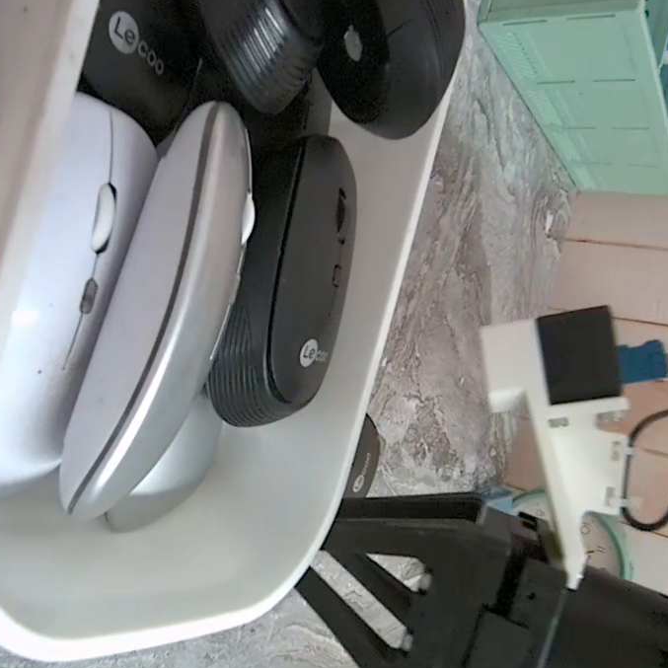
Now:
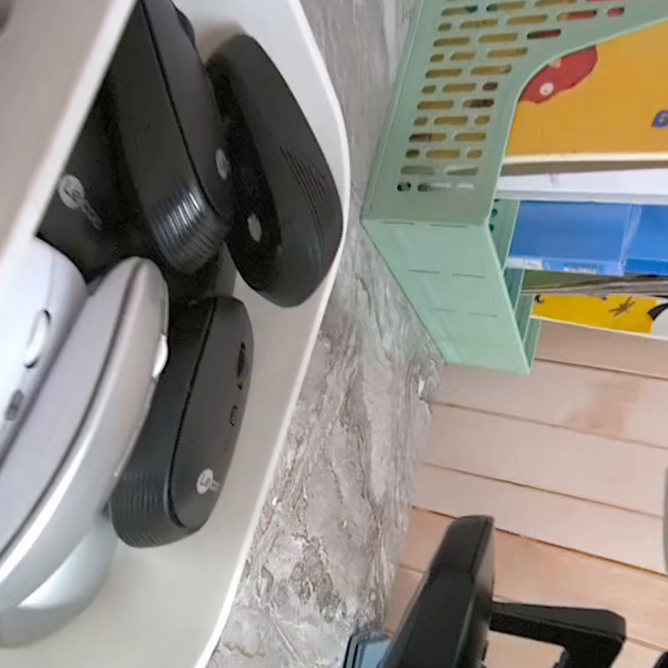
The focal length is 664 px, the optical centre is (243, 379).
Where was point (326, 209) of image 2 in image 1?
[444, 7]
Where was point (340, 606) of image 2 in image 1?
[459, 464]
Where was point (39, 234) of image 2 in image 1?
[88, 90]
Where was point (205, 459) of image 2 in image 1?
[307, 328]
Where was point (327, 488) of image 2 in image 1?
[441, 344]
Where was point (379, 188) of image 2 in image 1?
out of view
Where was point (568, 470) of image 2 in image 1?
out of view
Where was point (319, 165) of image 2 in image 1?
out of view
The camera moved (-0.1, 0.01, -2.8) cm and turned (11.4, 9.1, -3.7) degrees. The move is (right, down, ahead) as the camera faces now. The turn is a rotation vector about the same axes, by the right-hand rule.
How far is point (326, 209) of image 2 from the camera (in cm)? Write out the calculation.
In image 1: (444, 7)
Lens distortion: small, but non-square pixels can throw off triangulation
Estimated depth ≈ 23.9 cm
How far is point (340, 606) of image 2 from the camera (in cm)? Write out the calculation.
In image 1: (459, 464)
Lens distortion: small, but non-square pixels can throw off triangulation
Estimated depth ≈ 57.0 cm
